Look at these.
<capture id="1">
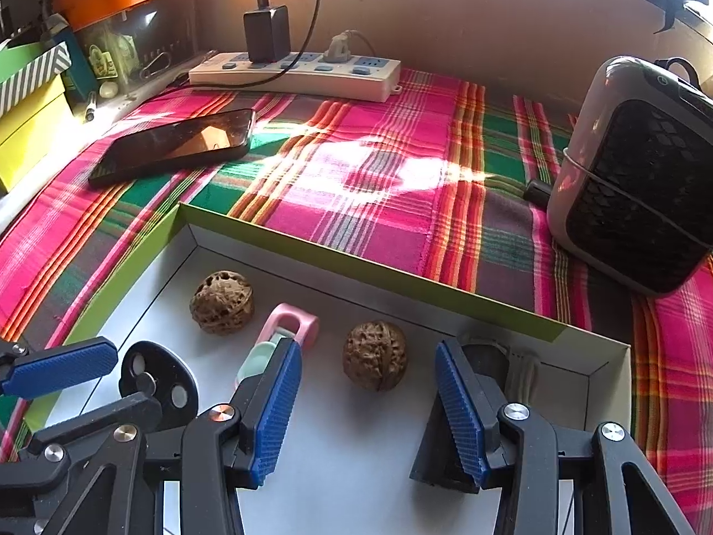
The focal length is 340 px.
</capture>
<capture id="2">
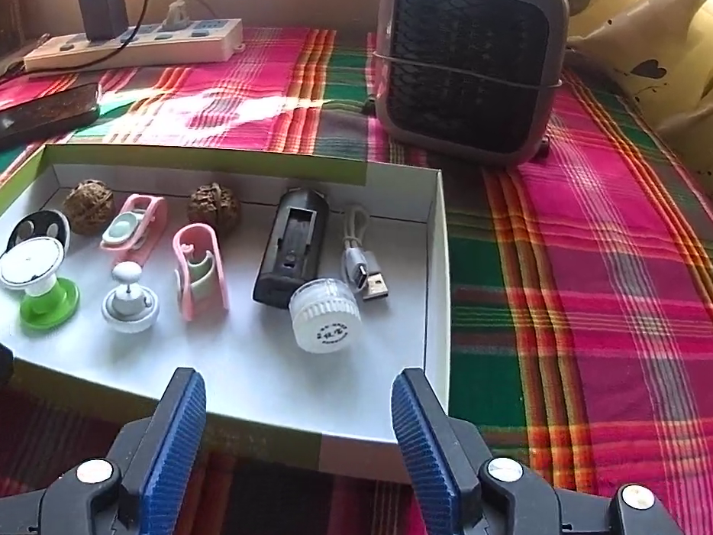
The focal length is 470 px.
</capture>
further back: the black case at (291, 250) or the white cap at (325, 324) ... the black case
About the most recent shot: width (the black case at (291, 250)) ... 0.9 inches
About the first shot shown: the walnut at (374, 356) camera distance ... 5.0 inches
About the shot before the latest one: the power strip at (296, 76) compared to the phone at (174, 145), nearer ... the phone
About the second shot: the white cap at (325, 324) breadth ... 1.0 inches
